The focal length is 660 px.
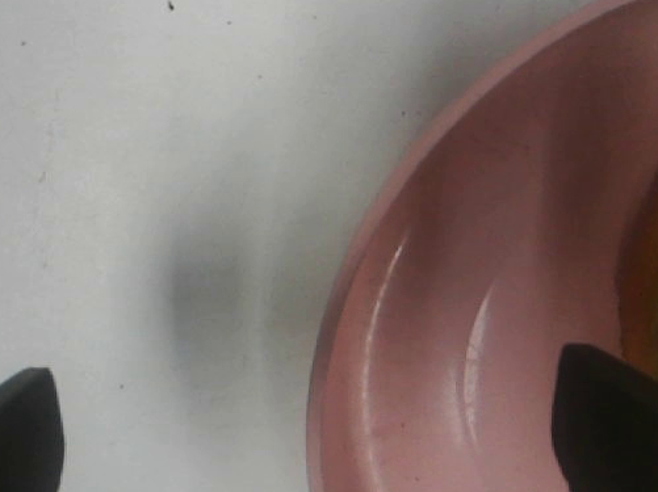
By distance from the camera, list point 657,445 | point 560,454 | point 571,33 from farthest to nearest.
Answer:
point 571,33 > point 560,454 > point 657,445

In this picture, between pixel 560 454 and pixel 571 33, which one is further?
pixel 571 33

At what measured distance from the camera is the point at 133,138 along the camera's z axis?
16.5 cm

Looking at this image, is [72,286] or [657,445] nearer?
[657,445]

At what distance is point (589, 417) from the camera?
4.37 inches

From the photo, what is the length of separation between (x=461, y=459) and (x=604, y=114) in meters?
0.100

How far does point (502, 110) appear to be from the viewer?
0.165 meters

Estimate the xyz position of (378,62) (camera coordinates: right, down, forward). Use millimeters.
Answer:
(13, -47, 169)

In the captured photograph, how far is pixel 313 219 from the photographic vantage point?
0.567 feet

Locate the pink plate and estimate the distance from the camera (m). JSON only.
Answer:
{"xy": [466, 297], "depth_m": 0.177}

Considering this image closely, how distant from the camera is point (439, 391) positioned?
183 mm

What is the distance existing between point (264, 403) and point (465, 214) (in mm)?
74

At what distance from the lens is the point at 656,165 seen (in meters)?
0.179

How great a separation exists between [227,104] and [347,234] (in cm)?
4.6

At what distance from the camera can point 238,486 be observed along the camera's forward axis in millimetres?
182

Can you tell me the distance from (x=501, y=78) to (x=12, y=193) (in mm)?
125

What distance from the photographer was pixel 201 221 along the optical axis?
0.170 m

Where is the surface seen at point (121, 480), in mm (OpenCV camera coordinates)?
(-56, 64, 178)
